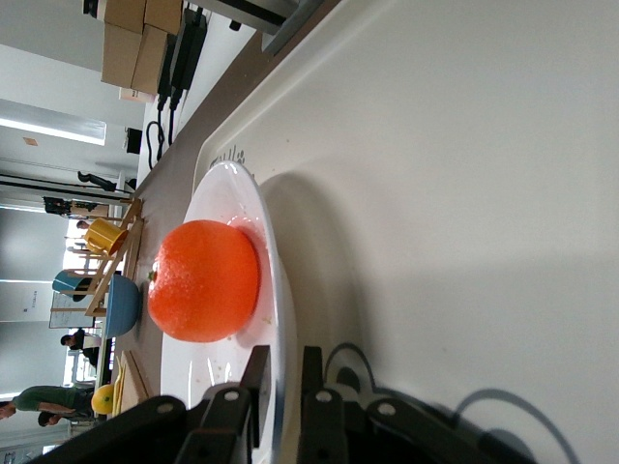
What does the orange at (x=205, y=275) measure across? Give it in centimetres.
Roughly 6.0 centimetres.

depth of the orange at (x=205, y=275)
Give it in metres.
Close to 0.198 metres.

